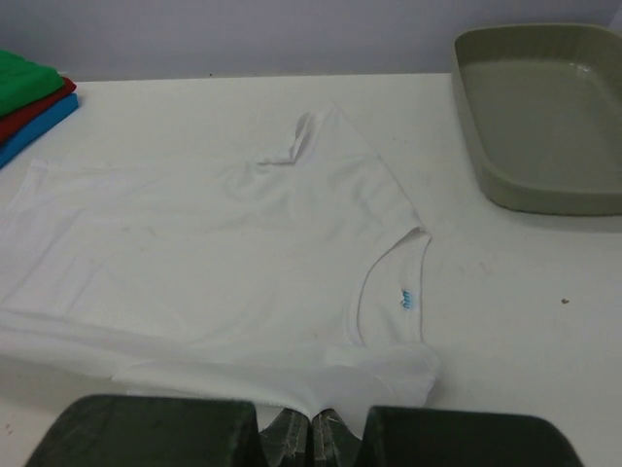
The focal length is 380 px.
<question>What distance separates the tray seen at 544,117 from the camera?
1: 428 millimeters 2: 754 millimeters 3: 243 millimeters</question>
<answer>1</answer>
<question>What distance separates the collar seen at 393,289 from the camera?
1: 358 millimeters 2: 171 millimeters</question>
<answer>1</answer>
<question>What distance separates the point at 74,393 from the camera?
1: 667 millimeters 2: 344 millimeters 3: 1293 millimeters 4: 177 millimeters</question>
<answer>2</answer>
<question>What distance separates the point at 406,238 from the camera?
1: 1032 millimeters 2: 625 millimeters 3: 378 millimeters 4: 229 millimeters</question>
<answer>3</answer>
